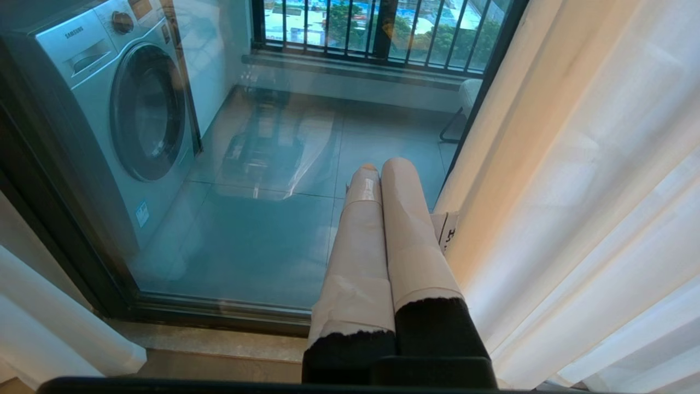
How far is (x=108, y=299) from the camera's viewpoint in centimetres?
110.4

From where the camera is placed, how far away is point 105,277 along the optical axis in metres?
1.041

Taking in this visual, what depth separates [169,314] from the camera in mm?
1142

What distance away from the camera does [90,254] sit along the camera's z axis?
0.962 m

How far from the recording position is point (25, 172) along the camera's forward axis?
0.770 m

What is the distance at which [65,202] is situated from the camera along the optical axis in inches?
33.36

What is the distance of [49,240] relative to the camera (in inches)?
35.51

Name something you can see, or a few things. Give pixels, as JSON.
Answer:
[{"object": "stone sill", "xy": [219, 339]}, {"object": "door glass", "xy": [246, 230]}]

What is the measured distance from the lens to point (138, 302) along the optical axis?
1140 mm
